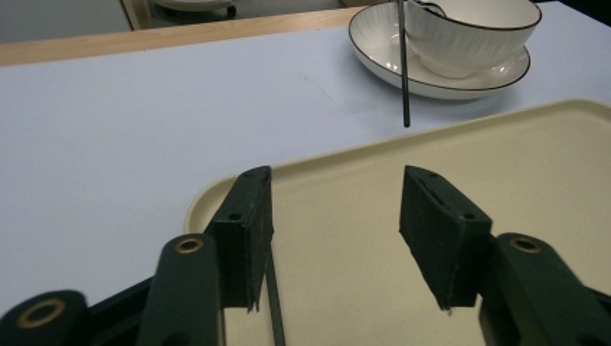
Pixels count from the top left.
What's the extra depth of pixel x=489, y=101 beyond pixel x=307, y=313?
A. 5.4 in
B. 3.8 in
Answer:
A
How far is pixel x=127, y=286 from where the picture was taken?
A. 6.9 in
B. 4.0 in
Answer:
A
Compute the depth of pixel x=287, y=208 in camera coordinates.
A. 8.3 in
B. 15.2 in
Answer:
A
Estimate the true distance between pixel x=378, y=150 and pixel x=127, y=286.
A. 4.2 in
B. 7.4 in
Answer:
B
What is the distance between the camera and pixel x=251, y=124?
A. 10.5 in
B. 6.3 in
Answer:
A
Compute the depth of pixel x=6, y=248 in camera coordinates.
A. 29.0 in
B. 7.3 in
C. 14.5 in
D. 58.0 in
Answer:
B
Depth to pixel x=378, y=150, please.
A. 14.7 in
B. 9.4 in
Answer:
B
